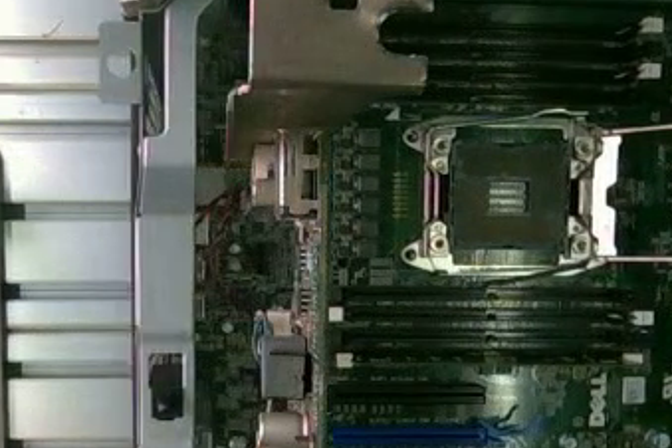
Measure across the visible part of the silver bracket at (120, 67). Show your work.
Real size ≈ 2.4 cm
Opposite edges: (120, 22), (120, 104)
Apparent size = 104 − 22 = 82 px
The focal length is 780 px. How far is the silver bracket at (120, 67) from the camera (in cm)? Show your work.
Depth = focal length × real size ÷ apparent size = 780 × 2.4 ÷ 82 = 22.8 cm
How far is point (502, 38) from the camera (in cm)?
36.6
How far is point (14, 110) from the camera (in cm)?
38.4
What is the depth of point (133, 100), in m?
0.235
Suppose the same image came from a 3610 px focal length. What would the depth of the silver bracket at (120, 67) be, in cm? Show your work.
Depth = focal length × real size ÷ apparent size = 3610 × 2.4 ÷ 82 = 105.7 cm
